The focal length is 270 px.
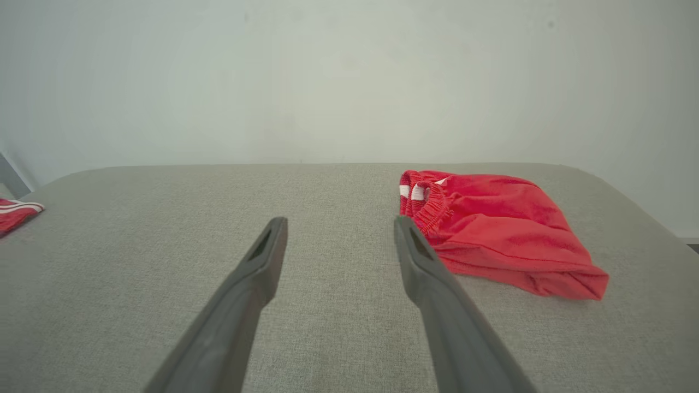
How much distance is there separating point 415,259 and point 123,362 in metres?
0.249

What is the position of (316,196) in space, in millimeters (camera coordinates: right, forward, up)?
(-42, 360, -2)

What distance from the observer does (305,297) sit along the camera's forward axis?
0.230 m

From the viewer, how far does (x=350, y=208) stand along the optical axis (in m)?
0.330

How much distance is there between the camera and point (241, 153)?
0.668 m

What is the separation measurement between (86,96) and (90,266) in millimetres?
614

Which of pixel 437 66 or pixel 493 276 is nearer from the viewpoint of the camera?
pixel 493 276

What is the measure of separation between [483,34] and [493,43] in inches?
0.98

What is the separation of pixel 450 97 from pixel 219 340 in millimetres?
583

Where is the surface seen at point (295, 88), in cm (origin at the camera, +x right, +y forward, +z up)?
(-11.1, 56.7, 22.5)

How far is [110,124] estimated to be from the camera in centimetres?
67.1

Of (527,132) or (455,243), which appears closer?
(455,243)

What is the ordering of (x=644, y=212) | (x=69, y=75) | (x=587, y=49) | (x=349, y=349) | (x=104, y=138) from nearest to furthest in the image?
(x=349, y=349), (x=644, y=212), (x=587, y=49), (x=69, y=75), (x=104, y=138)

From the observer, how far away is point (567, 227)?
0.245 meters

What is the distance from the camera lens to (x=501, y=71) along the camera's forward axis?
502mm

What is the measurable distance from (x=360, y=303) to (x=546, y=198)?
22.4 centimetres

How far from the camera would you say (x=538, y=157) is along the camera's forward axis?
0.582 m

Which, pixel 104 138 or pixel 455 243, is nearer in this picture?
pixel 455 243

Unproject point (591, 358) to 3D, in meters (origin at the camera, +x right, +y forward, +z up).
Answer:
(0.169, 0.176, -0.113)

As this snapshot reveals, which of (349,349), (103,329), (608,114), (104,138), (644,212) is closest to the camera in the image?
(349,349)

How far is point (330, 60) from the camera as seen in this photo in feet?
1.735

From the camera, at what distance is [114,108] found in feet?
2.117

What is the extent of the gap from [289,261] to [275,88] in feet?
1.432
